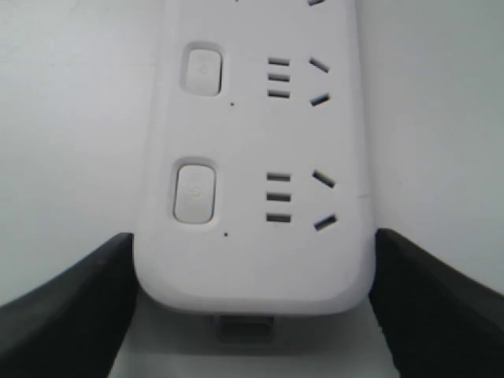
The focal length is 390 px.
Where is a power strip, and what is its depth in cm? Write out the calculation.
Position in the image: (256, 224)
Endpoints: (147, 157), (365, 157)
Apparent size = 365 − 147 = 218 px
Actual size ≈ 6.9 cm
Depth = focal length × actual size / apparent size = 390 × 6.9 / 218 = 12.3 cm
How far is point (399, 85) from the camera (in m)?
0.172
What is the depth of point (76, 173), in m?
0.139
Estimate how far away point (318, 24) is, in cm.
14.0
